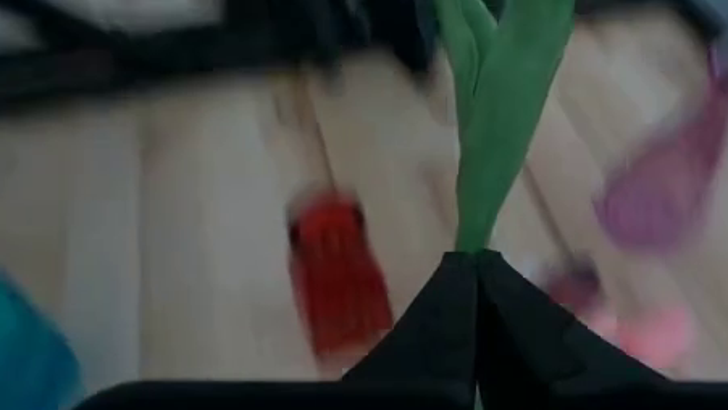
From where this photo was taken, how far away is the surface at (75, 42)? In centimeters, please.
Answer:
39.9 cm
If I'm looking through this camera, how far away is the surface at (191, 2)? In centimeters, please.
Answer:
52.0 cm
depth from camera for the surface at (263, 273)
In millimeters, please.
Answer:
354 mm
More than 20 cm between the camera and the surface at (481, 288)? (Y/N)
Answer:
N
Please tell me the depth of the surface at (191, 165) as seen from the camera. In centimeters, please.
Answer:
41.1 cm
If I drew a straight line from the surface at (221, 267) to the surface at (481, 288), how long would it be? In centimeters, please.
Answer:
29.8 cm
